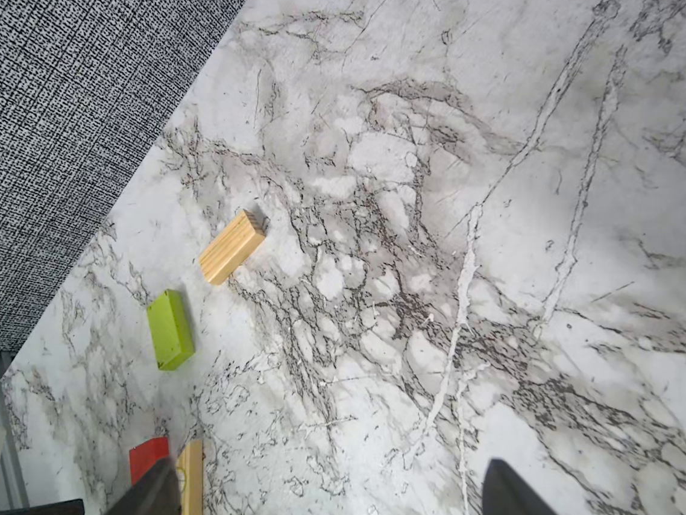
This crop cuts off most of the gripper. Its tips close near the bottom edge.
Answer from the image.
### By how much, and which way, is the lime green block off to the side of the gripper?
14.4 cm to the left to line up with the lime green block.

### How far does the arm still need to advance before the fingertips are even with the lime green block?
23.8 cm more.

